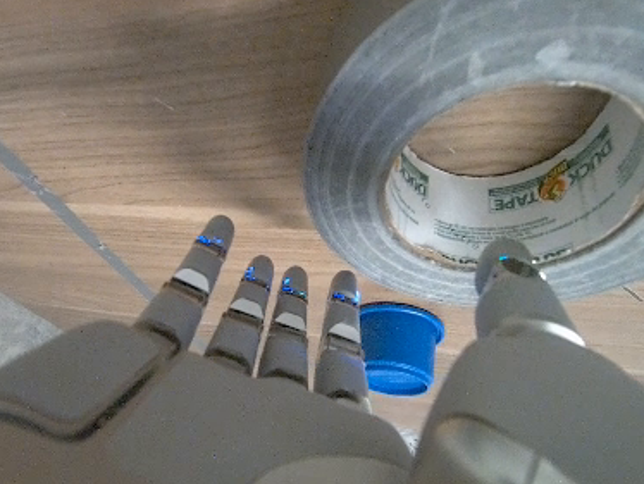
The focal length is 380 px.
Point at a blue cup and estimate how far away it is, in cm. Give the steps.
Pixel: (400, 328)
Edge pixels: (402, 304), (402, 395)
Size in the image = 395 - 304 = 91 px
Actual size ≈ 7.6 cm
Distance from the camera = focal length · actual size / size in the image = 380 · 7.6 / 91 = 31.7 cm
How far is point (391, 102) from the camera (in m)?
0.097
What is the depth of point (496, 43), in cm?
8.1
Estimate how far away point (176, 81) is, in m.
0.167
